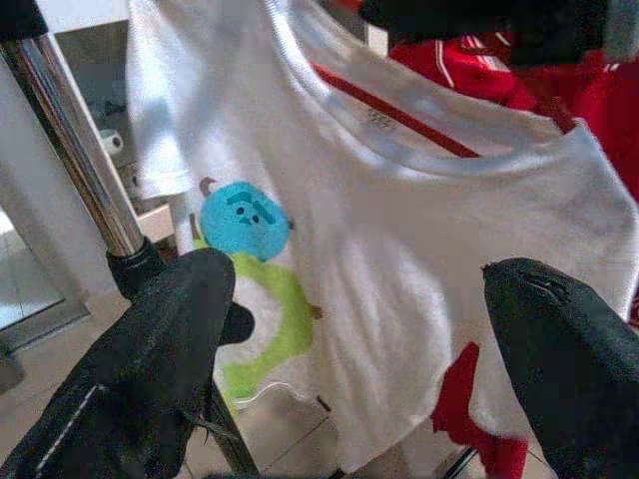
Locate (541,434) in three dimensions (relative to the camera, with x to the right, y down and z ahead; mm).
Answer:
(42, 38, 79)

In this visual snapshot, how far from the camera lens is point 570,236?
0.233 meters

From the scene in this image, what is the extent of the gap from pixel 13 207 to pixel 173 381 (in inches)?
44.50

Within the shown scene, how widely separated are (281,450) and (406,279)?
699 millimetres

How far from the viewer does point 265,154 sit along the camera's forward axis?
357 millimetres

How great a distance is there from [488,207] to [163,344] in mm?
237

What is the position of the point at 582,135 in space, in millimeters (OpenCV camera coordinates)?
(129, -52, 203)

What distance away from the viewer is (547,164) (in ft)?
0.728

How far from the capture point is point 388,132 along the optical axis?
269 millimetres

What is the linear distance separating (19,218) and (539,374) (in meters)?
1.186

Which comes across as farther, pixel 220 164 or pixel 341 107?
pixel 220 164

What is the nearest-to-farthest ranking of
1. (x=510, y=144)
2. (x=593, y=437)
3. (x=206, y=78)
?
(x=593, y=437)
(x=510, y=144)
(x=206, y=78)

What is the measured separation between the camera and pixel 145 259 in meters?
0.240

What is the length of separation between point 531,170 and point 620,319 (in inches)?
7.04

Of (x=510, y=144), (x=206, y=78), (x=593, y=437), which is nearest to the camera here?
(x=593, y=437)

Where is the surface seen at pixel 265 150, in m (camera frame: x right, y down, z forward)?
(-0.054, -0.077, 0.354)

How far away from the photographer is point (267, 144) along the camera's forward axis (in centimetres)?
34.7

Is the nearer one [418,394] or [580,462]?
[580,462]

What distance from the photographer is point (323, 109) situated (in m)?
0.281

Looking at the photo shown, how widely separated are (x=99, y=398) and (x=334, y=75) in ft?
0.830

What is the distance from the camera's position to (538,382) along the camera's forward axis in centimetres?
8.0

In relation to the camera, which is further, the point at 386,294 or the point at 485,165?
the point at 386,294

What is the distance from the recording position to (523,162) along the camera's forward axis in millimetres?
227
